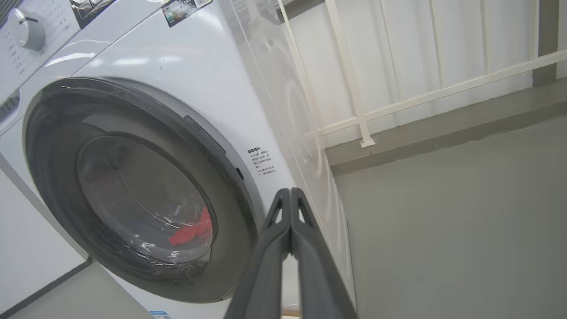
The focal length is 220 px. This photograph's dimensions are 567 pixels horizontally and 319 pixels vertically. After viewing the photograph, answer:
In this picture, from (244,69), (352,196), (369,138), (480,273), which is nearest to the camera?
(244,69)

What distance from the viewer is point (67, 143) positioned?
0.363 meters

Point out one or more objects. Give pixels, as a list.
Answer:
- control knob [26, 28]

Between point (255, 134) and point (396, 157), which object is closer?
point (255, 134)

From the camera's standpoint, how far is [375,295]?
0.573 meters

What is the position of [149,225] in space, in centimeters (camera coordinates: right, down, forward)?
(-34.1, 12.5, 55.4)

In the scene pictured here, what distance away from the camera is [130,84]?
286mm

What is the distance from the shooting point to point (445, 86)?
1.062m

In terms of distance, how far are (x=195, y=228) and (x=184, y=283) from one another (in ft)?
0.401

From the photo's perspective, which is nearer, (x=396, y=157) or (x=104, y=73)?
(x=104, y=73)

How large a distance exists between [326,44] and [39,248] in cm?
221.9

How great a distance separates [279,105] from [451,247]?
2.062 feet

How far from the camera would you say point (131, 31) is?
0.279 metres

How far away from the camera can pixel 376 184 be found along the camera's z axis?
3.314 ft

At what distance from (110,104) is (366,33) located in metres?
1.224

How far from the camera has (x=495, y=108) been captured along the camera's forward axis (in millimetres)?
1026

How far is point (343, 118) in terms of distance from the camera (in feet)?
4.180

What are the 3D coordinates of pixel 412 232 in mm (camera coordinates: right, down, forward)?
(426, 182, 703)
